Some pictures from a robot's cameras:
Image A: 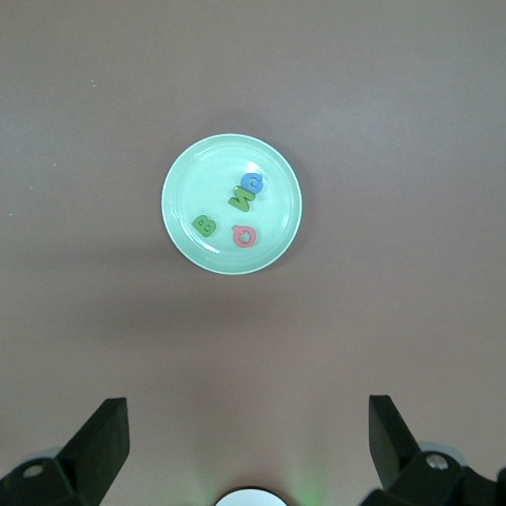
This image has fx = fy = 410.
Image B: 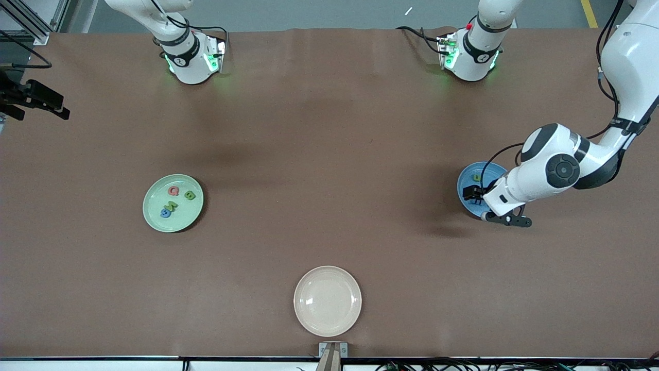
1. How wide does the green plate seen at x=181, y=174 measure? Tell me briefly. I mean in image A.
Best guess: 19.8 centimetres.
